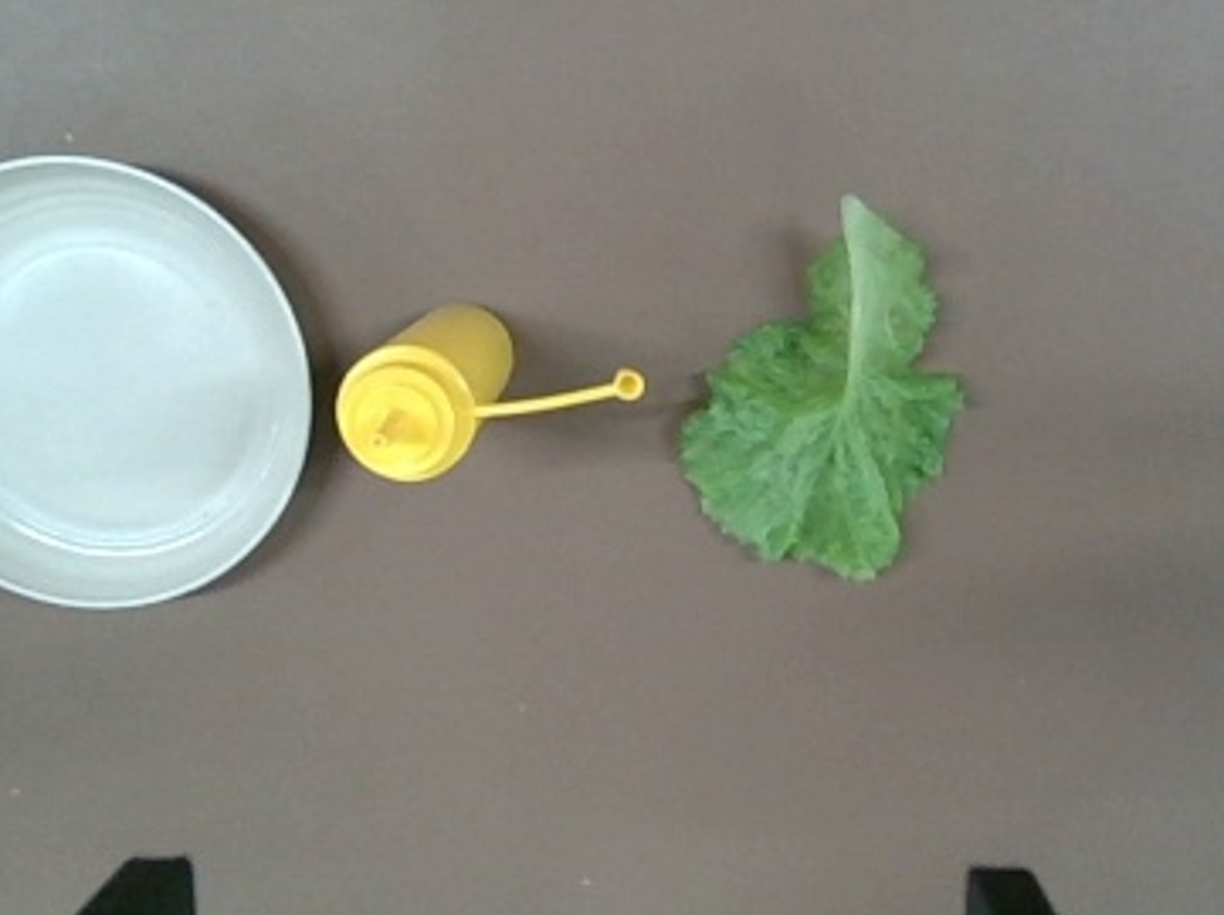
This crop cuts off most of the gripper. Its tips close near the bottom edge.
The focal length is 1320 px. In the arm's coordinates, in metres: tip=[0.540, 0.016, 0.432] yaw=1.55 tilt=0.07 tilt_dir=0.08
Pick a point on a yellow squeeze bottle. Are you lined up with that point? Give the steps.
Yellow squeeze bottle: pixel (418, 398)
Going straight down, the gripper lands at: (637, 395)
Offset right in the image ≈ -0.070 m
Offset up in the image ≈ 0.018 m
Image right, in the arm's axes = (cos(yaw), sin(yaw)) = (cos(1.55), sin(1.55)) = (0.021, 1.000)
Image up, in the arm's axes = (-sin(yaw), cos(yaw)) = (-1.000, 0.021)
Move = offset right · image right + offset up · image up = -0.070 · (0.021, 1.000) + 0.018 · (-1.000, 0.021) = (-0.019, -0.070) m
New position = tip + move = (0.540, 0.016) + (-0.019, -0.070) = (0.521, -0.054) m
Distance to move = √((-0.019)² + (-0.070)²) = 0.073 m
Lined up (within 0.02 m)? 0.073 ≥ 0.02, so no
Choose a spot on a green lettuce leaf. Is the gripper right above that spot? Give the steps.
Green lettuce leaf: pixel (812, 445)
Going straight down, the gripper lands at: (637, 395)
Offset right in the image ≈ 0.076 m
Offset up in the image ≈ -0.028 m
Image right, in the arm's axes = (cos(yaw), sin(yaw)) = (cos(1.55), sin(1.55)) = (0.021, 1.000)
Image up, in the arm's axes = (-sin(yaw), cos(yaw)) = (-1.000, 0.021)
Move = offset right · image right + offset up · image up = 0.076 · (0.021, 1.000) + (-0.028) · (-1.000, 0.021) = (0.030, 0.075) m
New position = tip + move = (0.540, 0.016) + (0.030, 0.075) = (0.570, 0.091) m
Distance to move = √(0.030² + 0.075²) = 0.081 m
Lined up (within 0.02 m)? 0.081 ≥ 0.02, so no
